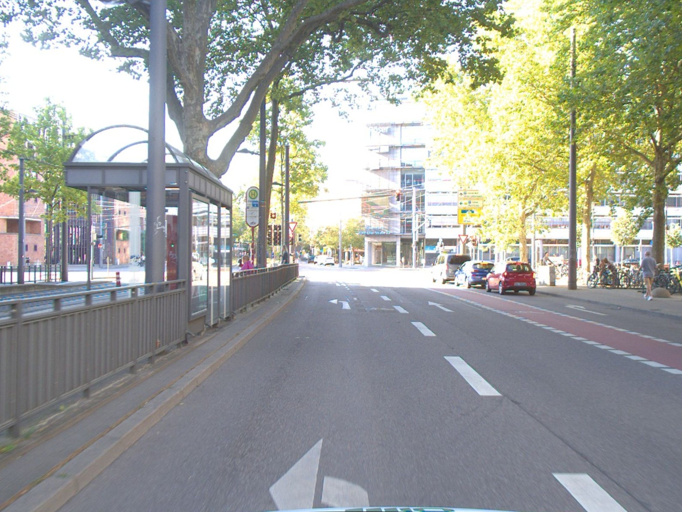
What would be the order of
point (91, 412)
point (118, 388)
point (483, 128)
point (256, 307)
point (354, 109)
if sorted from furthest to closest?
point (483, 128)
point (354, 109)
point (256, 307)
point (118, 388)
point (91, 412)

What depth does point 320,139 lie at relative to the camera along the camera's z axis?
39.9 m

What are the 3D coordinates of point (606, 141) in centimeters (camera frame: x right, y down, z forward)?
(1160, -476, 2973)

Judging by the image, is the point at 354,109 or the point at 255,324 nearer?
the point at 255,324

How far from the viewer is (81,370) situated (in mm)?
6156

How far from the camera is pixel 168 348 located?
9207 mm

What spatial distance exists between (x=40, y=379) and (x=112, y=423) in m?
0.76

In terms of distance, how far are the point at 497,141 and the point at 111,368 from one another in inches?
1329

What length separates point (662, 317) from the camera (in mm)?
20067

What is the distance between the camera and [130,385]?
733 centimetres

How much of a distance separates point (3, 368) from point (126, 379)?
292 centimetres

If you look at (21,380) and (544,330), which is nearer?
(21,380)

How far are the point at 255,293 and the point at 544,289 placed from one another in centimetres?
1929

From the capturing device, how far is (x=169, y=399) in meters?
6.90

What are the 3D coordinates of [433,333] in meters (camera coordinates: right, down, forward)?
(1.95, 1.54, 14.40)

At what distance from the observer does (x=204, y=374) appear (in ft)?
27.6

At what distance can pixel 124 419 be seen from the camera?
6.01m

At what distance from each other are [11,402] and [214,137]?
12236mm

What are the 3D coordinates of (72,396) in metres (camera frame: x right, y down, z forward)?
(-2.31, 1.15, 6.01)

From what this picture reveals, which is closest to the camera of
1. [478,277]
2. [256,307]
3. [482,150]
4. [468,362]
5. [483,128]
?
[468,362]

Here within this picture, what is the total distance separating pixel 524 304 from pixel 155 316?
712 inches

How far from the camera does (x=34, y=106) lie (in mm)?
38630

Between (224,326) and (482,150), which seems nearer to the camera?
(224,326)
